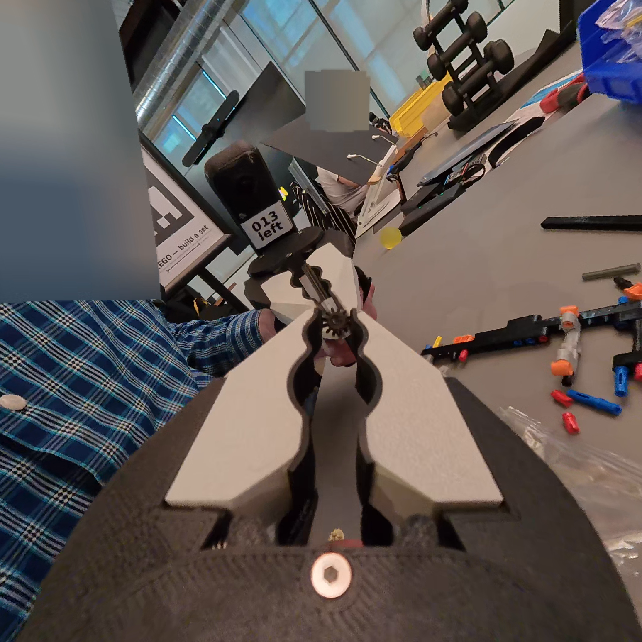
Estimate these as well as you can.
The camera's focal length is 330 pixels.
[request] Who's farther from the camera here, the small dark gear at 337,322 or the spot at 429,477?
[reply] the small dark gear at 337,322
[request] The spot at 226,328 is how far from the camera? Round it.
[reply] 15 inches
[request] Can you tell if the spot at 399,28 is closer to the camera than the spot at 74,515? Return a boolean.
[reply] false
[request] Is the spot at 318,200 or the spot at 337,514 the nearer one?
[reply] the spot at 337,514
